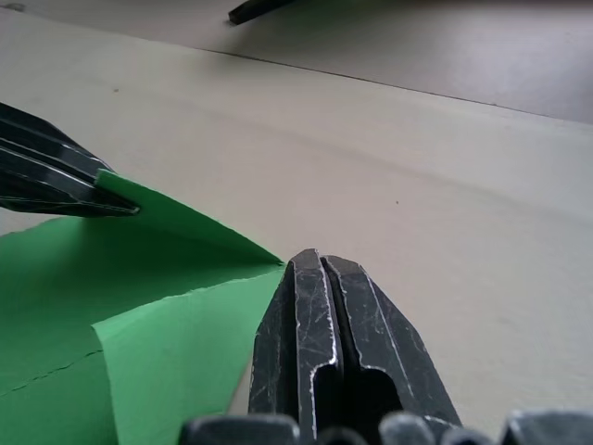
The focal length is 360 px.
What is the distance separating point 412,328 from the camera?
0.221ft

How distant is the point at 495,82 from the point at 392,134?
0.059m

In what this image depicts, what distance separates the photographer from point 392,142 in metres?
0.160

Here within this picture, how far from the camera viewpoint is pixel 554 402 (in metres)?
0.096

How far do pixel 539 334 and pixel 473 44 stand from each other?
153mm

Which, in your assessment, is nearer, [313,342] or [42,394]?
[313,342]

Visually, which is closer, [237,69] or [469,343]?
[469,343]

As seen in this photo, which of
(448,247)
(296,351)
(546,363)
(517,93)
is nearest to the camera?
(296,351)

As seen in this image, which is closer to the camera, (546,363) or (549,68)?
(546,363)

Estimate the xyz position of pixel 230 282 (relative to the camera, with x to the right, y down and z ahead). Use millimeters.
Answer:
(-22, 21, 121)

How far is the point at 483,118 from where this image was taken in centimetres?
15.9

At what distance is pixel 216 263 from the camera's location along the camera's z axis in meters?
0.133

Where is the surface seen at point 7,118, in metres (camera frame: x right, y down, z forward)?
(-0.100, -0.035, 0.124)

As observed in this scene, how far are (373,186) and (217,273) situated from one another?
70 mm

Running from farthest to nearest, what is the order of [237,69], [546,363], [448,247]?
[237,69], [448,247], [546,363]

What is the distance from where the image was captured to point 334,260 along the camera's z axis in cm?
8.2

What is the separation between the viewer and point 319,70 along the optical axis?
0.652 ft

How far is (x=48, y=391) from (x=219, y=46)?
204 mm

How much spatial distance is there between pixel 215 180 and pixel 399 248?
0.085 metres

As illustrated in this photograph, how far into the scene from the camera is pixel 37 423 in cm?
11.1

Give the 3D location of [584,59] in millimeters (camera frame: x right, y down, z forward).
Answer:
(135, -75, 168)

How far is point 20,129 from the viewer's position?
4.80 inches

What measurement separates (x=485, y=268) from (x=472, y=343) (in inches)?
1.03
